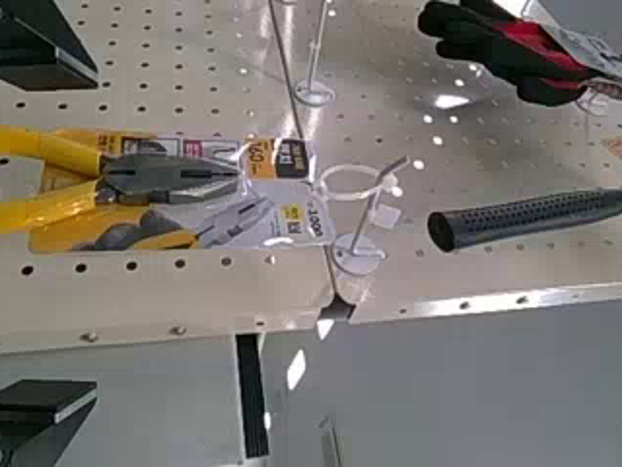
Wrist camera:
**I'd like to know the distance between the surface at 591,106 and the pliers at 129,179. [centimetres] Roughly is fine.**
50

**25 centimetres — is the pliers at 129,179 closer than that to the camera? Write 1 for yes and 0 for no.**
1

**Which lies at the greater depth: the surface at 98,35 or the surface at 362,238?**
surface at 98,35

